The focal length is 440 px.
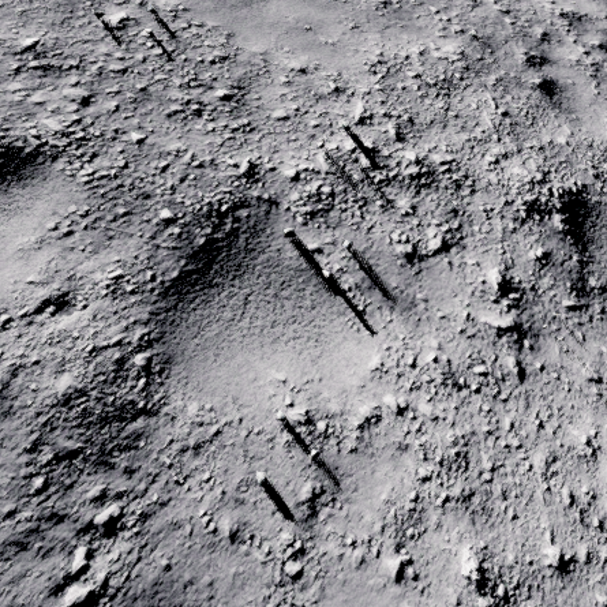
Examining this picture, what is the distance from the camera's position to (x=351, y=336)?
1961mm

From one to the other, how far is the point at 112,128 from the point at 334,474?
1.93 meters

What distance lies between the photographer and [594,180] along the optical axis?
3.02 meters

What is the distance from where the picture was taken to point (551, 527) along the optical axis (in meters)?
1.82

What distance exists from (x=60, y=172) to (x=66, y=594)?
1658 millimetres

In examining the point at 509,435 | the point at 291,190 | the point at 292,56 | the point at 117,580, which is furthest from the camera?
the point at 292,56

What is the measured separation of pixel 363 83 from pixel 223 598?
2886 mm

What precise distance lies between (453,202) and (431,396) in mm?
1191

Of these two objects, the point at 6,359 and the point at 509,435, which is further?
the point at 509,435

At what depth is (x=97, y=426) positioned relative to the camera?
4.96 ft

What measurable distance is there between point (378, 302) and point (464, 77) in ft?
7.20

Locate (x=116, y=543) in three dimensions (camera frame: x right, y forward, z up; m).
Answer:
(-0.59, 1.38, -0.75)

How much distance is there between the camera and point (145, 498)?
4.79ft

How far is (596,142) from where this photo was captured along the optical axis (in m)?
3.27

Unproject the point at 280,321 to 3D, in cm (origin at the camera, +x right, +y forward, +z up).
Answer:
(-11, 190, -7)

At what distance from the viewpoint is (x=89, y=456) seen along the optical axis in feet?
4.81

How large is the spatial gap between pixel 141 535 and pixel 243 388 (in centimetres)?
59

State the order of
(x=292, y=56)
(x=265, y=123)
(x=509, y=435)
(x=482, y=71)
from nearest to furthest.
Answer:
(x=509, y=435)
(x=265, y=123)
(x=292, y=56)
(x=482, y=71)

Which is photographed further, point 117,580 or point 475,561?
point 475,561

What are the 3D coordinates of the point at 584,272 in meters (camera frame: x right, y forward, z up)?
(1.53, 2.55, 0.19)

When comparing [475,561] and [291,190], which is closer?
[475,561]

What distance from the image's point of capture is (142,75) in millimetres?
2342

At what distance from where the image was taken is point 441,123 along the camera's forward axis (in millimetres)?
2887
